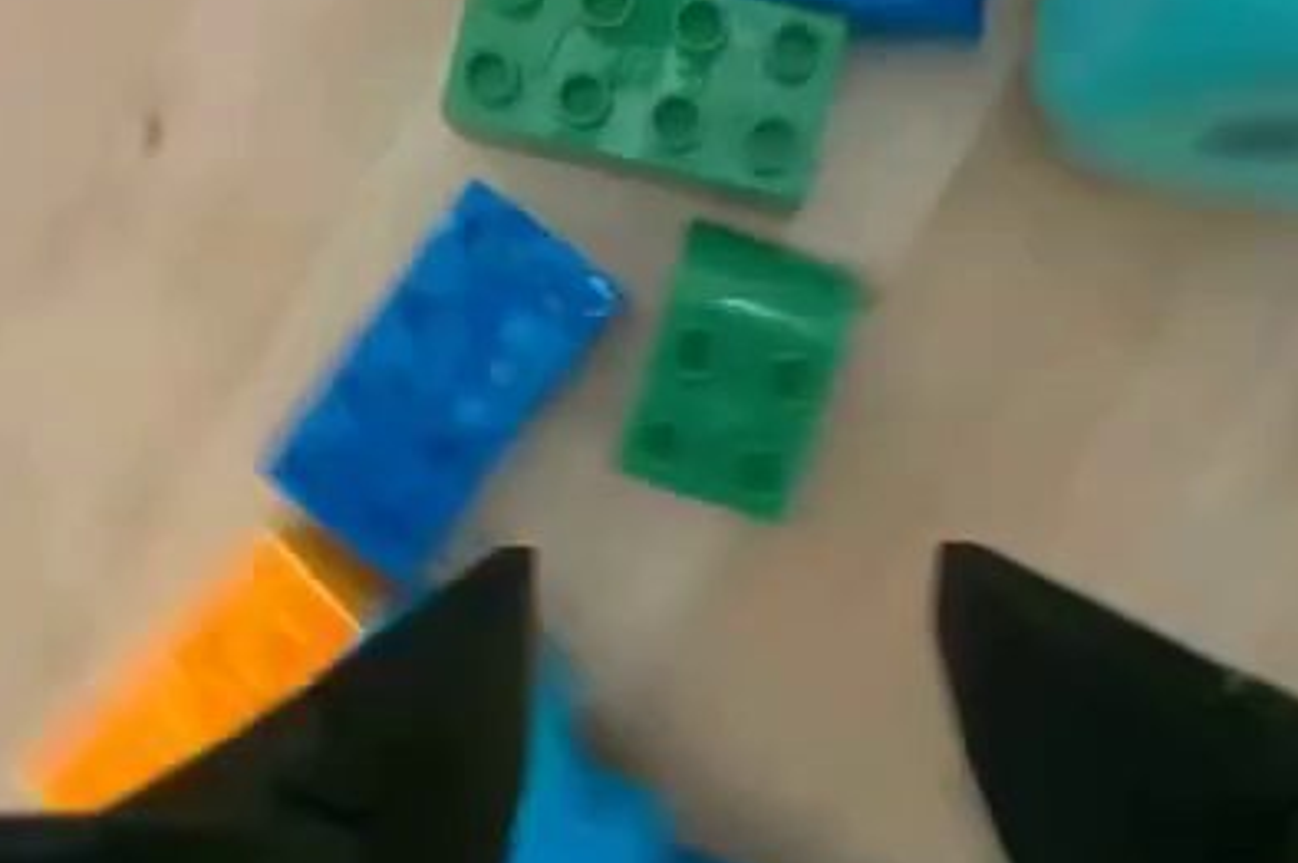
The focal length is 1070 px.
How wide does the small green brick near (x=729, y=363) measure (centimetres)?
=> 3 cm
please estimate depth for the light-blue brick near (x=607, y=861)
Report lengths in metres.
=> 0.18 m
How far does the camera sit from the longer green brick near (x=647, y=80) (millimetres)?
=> 178 mm
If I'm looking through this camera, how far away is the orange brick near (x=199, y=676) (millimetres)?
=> 187 mm
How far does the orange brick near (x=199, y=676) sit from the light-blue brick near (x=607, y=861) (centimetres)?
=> 8 cm
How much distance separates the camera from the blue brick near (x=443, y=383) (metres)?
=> 0.18 m
